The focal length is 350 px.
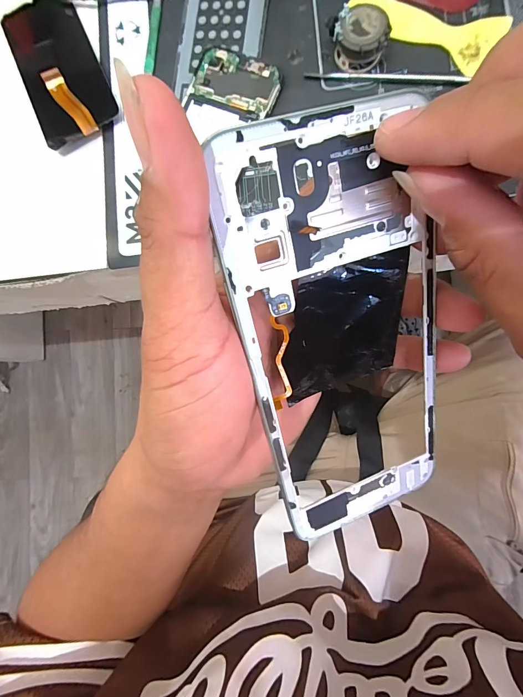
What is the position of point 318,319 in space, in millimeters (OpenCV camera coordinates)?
(21, -11, 130)

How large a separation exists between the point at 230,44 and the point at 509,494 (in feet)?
1.751

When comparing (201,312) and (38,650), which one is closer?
(201,312)

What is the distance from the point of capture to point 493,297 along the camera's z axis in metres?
0.102

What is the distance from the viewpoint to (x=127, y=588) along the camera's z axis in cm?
20.2

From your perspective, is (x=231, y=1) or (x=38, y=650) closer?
(x=38, y=650)

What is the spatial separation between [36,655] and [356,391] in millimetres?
510

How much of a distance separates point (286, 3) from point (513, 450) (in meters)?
0.498

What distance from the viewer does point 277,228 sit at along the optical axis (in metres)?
0.106

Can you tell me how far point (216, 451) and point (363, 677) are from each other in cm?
18.7

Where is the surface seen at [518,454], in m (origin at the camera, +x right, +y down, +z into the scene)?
(0.299, 0.123, 0.401)

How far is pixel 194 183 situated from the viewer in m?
0.086

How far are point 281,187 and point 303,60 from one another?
0.873 feet

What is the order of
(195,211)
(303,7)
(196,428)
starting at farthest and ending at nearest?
(303,7)
(196,428)
(195,211)

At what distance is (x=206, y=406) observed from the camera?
10.8 centimetres

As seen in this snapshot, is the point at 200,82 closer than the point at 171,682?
No

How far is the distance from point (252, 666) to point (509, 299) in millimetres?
215

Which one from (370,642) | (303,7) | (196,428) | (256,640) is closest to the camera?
(196,428)

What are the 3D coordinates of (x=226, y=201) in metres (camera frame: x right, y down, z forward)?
(-0.010, -0.042, 0.099)

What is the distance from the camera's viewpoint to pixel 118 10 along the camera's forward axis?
0.307m

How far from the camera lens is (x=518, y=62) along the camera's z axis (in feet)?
0.254

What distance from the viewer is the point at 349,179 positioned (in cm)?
10.7

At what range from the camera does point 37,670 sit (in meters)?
0.203
